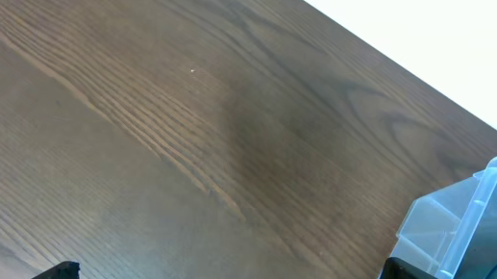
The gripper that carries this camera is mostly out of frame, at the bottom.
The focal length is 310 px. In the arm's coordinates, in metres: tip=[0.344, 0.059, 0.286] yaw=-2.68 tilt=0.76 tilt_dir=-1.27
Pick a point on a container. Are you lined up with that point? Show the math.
Container: pixel (464, 231)
Where the gripper would land, going straight down: (185, 264)
Error right in the image ≈ 0.247 m
Error up in the image ≈ 0.030 m
Image right, in the arm's axes = (cos(yaw), sin(yaw)) = (cos(-2.68), sin(-2.68)) = (-0.895, -0.445)
Image up, in the arm's axes = (-sin(yaw), cos(yaw)) = (0.445, -0.895)
Move = error right * image right + error up * image up = 0.247 * (-0.895, -0.445) + 0.030 * (0.445, -0.895) = (-0.208, -0.137) m
Goal = tip + move = (0.344, 0.059) + (-0.208, -0.137) = (0.136, -0.078) m
Length of the move = sqrt((-0.208)^2 + (-0.137)^2) = 0.249 m
Lined up (within 0.02 m)? 0.249 >= 0.02, so no
